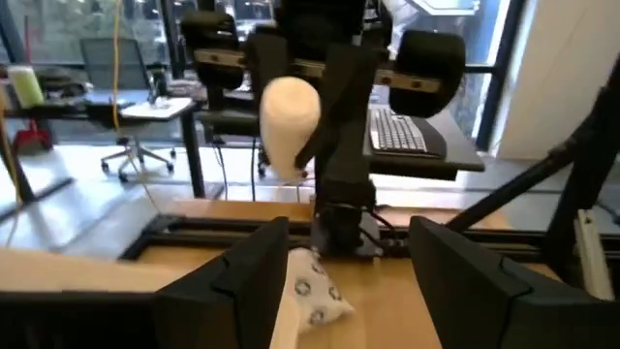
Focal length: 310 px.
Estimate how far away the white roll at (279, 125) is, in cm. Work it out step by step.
Real span ≈ 2.8 cm
Endpoints: (261, 120), (310, 134)
Span in pixels = √((310 - 261)² + (134 - 120)²) = 51 px
Depth = focal length × real span / span in pixels = 310 × 2.8 / 51 = 17.0 cm
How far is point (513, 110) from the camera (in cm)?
296.8
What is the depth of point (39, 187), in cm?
245.4
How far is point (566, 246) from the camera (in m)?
0.51
